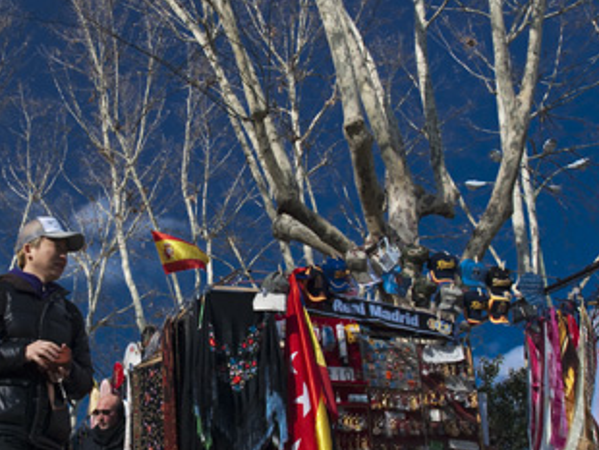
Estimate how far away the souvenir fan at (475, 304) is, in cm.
835.2
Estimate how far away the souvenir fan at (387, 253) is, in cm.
878.1
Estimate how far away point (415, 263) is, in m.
8.852
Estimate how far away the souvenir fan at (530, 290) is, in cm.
817.2
